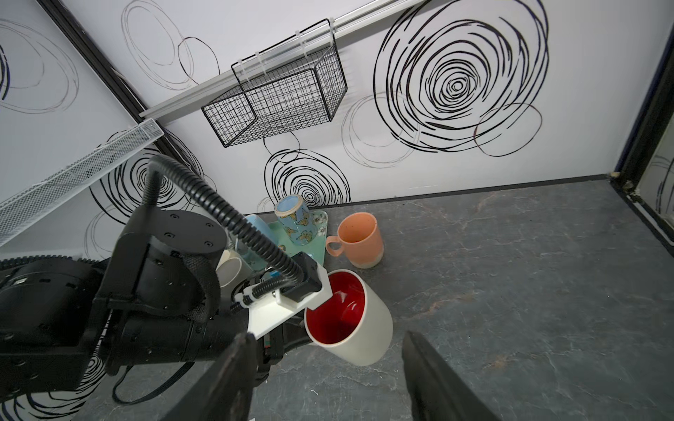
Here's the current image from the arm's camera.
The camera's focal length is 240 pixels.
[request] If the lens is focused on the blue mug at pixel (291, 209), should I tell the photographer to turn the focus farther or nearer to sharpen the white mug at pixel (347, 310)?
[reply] nearer
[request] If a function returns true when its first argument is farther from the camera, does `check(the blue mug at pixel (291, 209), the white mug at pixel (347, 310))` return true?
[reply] yes
